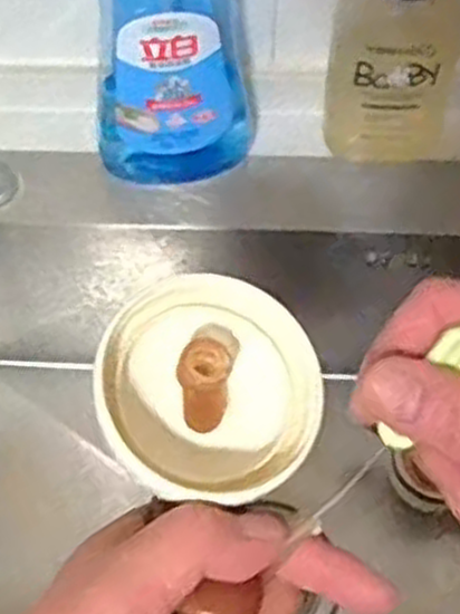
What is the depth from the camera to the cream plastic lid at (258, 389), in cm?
31.5
